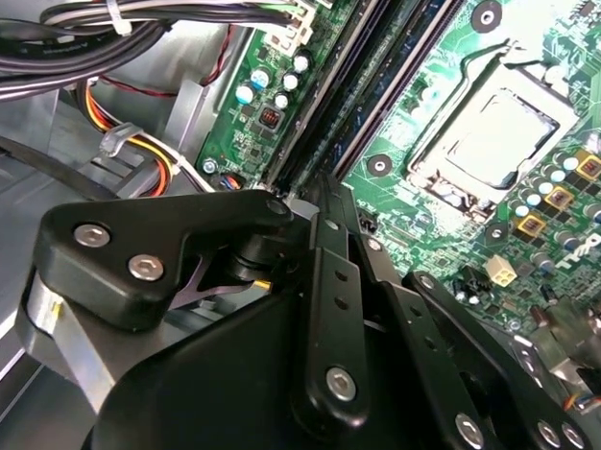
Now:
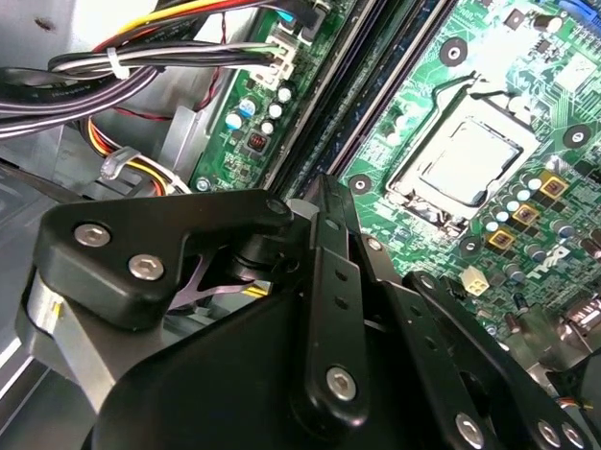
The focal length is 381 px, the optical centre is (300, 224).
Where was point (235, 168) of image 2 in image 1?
[245, 148]
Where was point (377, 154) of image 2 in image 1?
[399, 132]
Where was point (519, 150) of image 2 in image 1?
[555, 126]
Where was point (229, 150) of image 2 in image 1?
[239, 127]
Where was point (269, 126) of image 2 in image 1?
[283, 99]
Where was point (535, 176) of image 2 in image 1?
[570, 155]
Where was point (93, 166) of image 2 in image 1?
[91, 145]
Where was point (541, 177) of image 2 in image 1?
[578, 156]
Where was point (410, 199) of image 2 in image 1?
[434, 181]
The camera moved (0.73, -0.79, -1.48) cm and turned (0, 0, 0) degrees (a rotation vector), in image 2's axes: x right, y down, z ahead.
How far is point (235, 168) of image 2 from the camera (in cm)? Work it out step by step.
Same point in image 1: (245, 148)
Lens distortion: small
With the camera's turn undone = (245, 148) rotated by (0, 0, 0) degrees = (245, 148)
Shift in y = 148 - 168 = -20 px
Pixels from centre = 148 - 224 = -76 px
Depth = (focal length * move down - pixels from centre * move ahead) / shift = (381 * (-0.79) - (-76) * (-1.48)) / (-20) = (-300.99 - 112.48) / (-20) = -413.47 / (-20) = 20.7 cm
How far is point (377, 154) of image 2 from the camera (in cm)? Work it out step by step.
Same point in image 1: (399, 132)
Lens distortion: small
With the camera's turn undone = (399, 132) rotated by (0, 0, 0) degrees = (399, 132)
Shift in x = 399 - 377 = 22 px
Pixels from centre = 399 - 300 = 99 px
Depth = (focal length * move right - pixels from centre * move ahead) / shift = (381 * 0.73 - 99 * (-1.48)) / 22 = (278.13 - (-146.52)) / 22 = 424.65 / 22 = 19.3 cm
